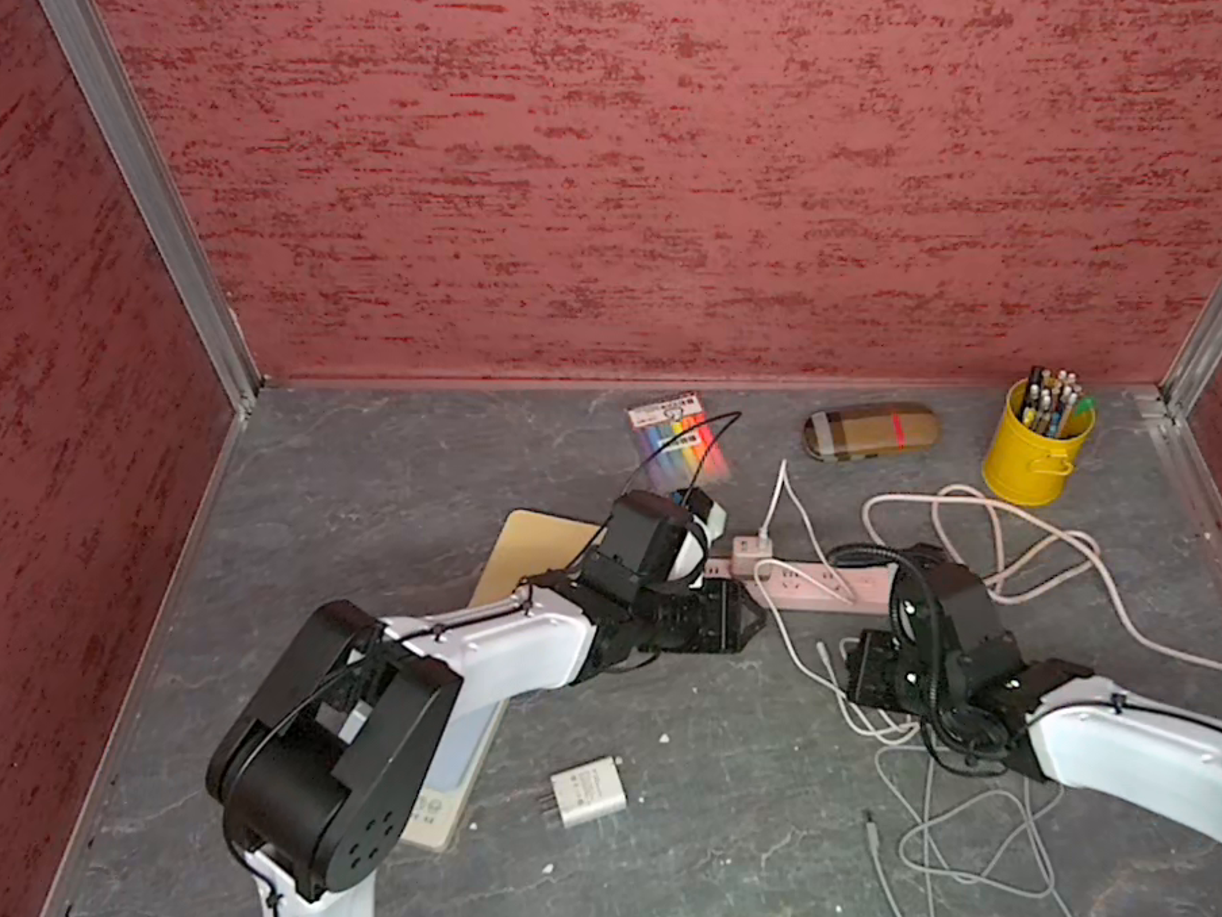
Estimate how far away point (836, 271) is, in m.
1.127
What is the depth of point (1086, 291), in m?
1.153
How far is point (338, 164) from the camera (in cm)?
102.3
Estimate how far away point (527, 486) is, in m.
1.136
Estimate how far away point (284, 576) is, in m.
1.055
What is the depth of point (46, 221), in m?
0.880
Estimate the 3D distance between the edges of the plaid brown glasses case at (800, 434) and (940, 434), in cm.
16.7
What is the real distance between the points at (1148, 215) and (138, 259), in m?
1.091
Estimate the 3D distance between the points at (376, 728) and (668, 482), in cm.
65.8
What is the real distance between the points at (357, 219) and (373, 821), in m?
0.758
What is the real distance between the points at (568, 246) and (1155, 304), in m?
0.700
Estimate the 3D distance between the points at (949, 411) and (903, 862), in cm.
57.1
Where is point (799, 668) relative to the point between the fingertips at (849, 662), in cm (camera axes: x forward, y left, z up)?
5.0, 4.1, -1.6
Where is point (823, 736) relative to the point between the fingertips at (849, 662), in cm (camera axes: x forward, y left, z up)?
1.1, 2.3, -7.4
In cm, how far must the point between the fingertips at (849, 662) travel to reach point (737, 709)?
12.0
